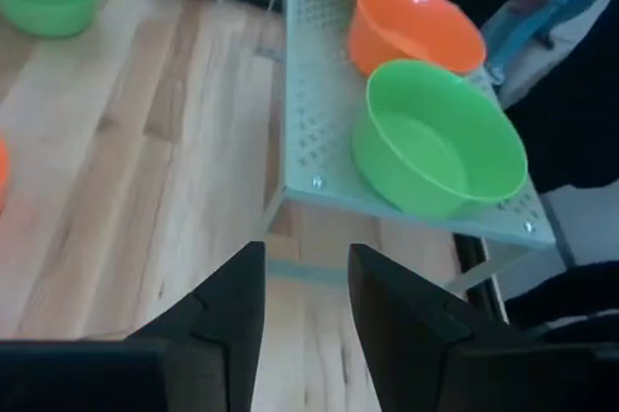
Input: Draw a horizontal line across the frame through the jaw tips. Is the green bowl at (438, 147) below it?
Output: No.
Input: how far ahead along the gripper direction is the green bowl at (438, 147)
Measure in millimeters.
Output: 215 millimeters more.
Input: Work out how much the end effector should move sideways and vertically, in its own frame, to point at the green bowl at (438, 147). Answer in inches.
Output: It's 4.8 inches to the right and 1.0 inches down in the gripper's frame.
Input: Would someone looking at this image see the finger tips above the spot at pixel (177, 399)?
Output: Yes.
